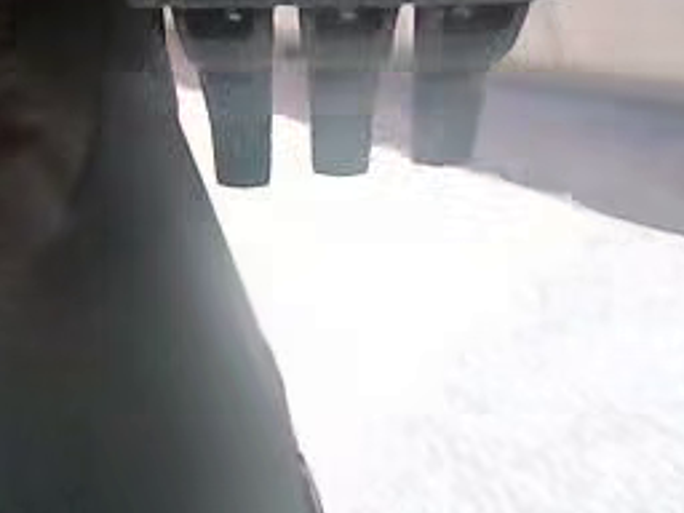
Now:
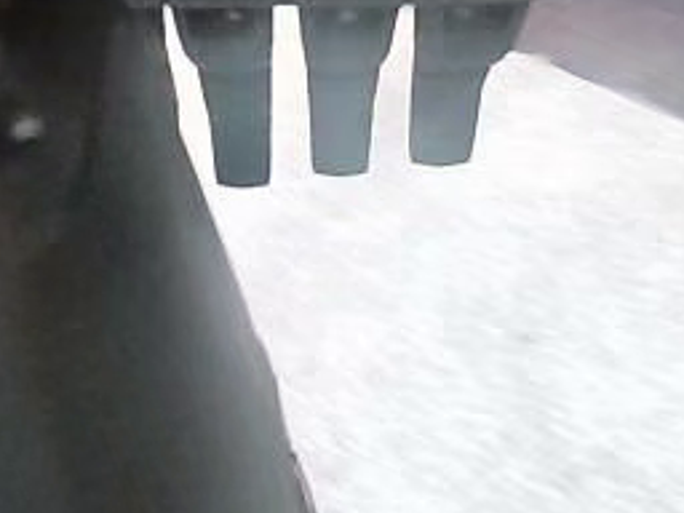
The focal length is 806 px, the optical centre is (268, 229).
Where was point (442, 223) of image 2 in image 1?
[651, 415]
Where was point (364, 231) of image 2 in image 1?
[546, 422]
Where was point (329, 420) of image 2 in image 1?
out of view
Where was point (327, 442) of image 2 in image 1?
out of view
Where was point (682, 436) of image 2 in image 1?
out of view
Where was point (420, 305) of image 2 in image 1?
out of view
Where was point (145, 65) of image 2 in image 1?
on the gripper
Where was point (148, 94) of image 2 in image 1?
on the gripper
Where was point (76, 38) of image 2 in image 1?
on the gripper
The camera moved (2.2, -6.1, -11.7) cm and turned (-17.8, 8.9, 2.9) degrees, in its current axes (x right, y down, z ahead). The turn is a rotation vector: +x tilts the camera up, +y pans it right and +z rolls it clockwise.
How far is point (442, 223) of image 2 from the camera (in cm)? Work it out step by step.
In image 1: (651, 415)
Lens distortion: small
With the camera's turn undone = (651, 415) rotated by (17.8, -8.9, -2.9) degrees = (503, 143)
Parallax in y = 143 - 223 = -80 px
Pixels from centre = 143 - 229 = -86 px
Depth = (focal length · move down - pixels from centre · move ahead) / parallax = (806 · (-6.1) - (-86) · (-11.7)) / (-80) = (-4916.6 - 1006.2) / (-80) = -5922.8 / (-80) = 74.0 cm
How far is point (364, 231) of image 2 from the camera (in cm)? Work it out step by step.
In image 1: (546, 422)
Lens distortion: small
With the camera's turn undone = (546, 422) rotated by (17.8, -8.9, -2.9) degrees = (409, 155)
Parallax in y = 155 - 231 = -76 px
Pixels from centre = 155 - 229 = -74 px
Depth = (focal length · move down - pixels from centre · move ahead) / parallax = (806 · (-6.1) - (-74) · (-11.7)) / (-76) = (-4916.6 - 865.8) / (-76) = -5782.4 / (-76) = 76.1 cm
